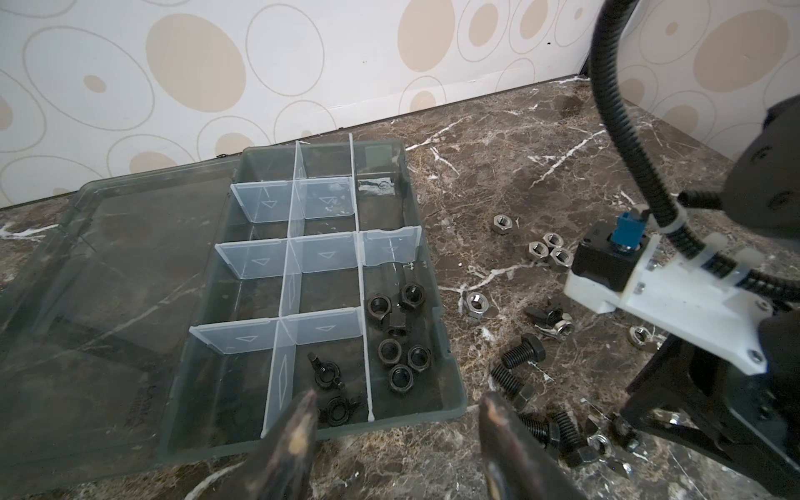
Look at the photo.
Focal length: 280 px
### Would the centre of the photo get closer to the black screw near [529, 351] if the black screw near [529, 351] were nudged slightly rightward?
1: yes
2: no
2: no

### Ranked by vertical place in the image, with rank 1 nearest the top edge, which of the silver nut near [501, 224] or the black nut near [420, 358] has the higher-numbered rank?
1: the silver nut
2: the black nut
2: the black nut

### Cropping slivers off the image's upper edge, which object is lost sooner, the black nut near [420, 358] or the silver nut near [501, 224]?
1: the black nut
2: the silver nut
2: the silver nut

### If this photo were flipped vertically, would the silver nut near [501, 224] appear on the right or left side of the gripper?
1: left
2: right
2: right

